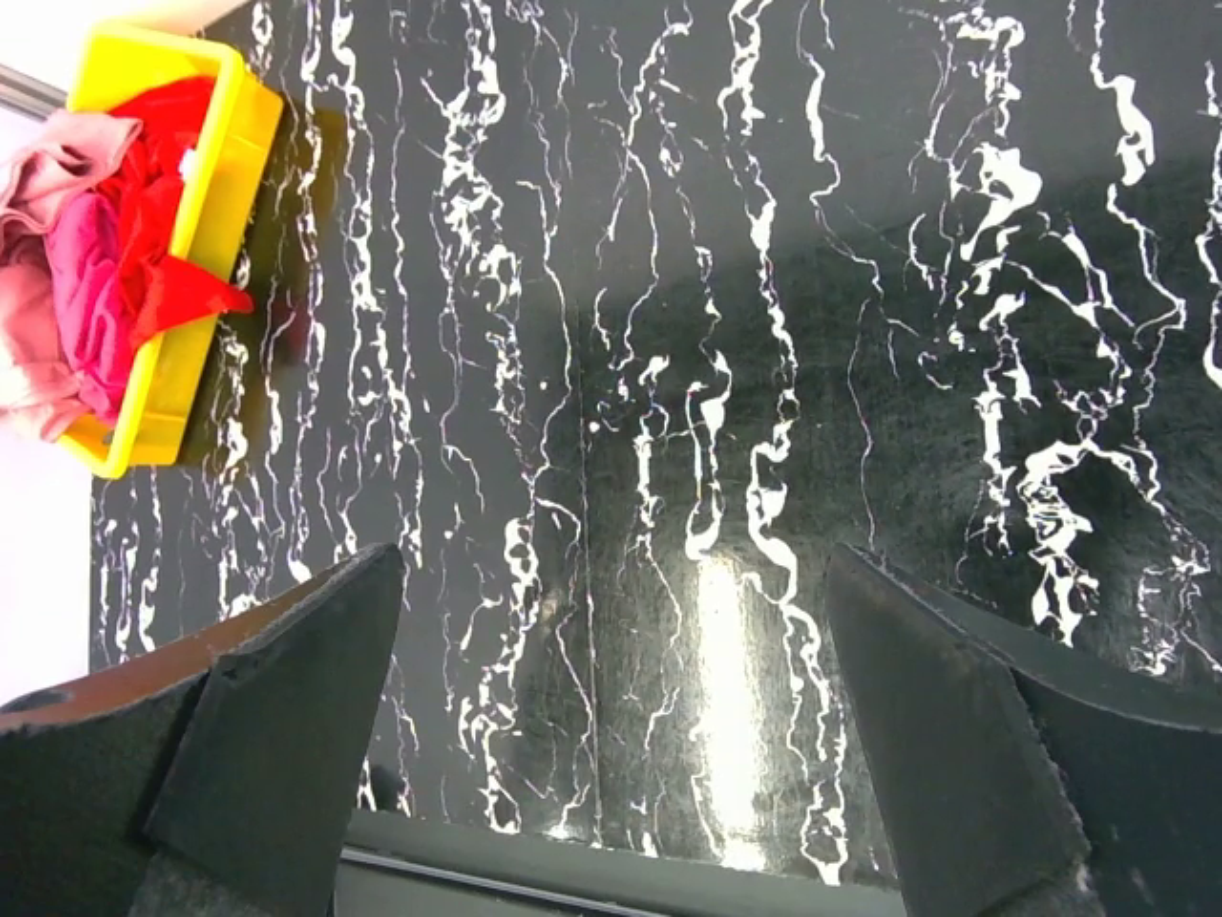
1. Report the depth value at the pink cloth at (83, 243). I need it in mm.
It's about 607 mm away.
